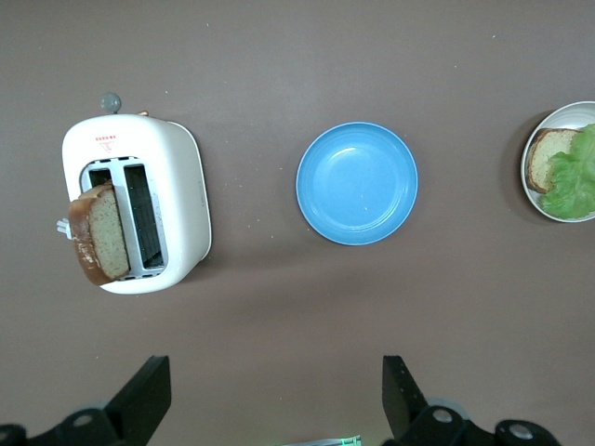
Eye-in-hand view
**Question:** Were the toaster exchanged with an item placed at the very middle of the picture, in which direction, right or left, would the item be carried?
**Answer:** left

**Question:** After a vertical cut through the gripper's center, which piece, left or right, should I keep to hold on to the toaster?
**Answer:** left

